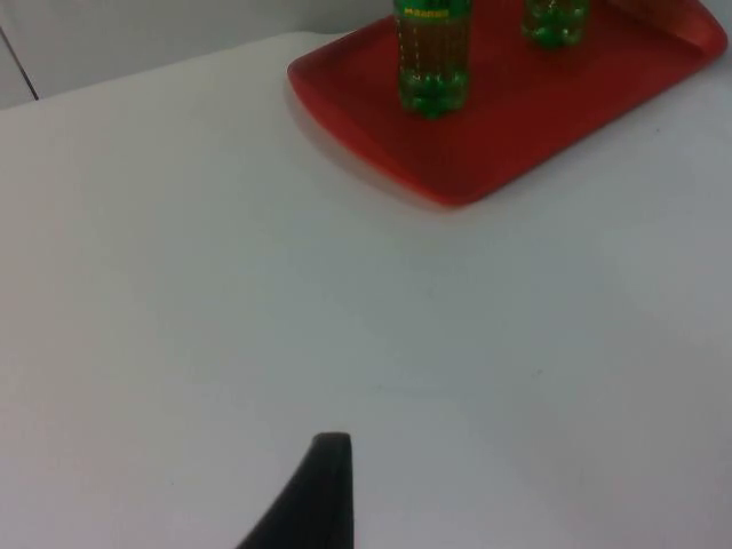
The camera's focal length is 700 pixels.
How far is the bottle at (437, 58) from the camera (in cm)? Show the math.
Real size ≈ 5.8 cm
Endpoints: (399, 58), (467, 58)
Apparent size = 467 − 399 = 68 px
Depth = focal length × real size ÷ apparent size = 700 × 5.8 ÷ 68 = 59.7 cm
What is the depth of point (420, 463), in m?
0.420
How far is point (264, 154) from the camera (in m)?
0.621
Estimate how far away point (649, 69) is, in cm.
65.6
